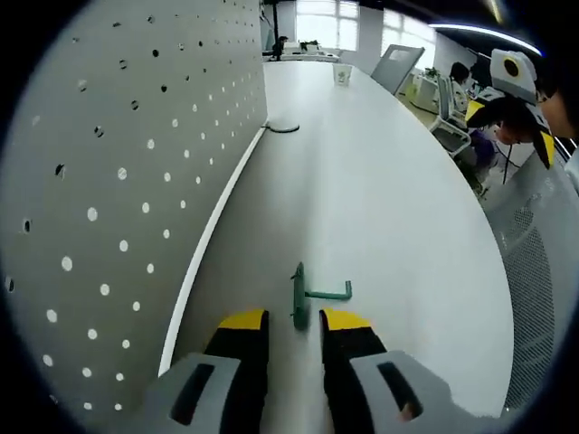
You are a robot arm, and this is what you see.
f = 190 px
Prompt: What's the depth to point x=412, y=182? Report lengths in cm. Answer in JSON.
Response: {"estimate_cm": 20.9}

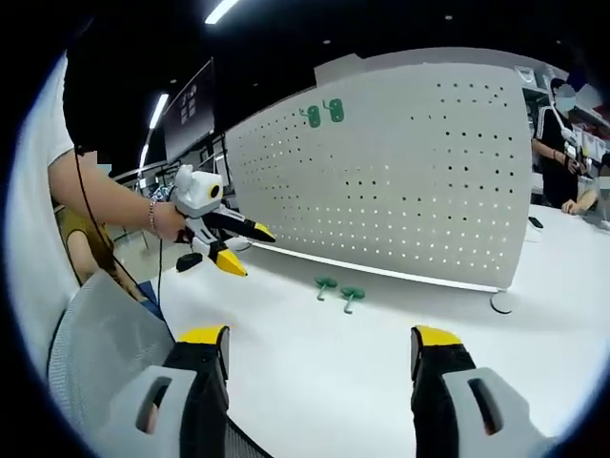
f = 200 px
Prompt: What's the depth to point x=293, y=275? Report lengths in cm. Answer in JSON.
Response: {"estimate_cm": 43.0}

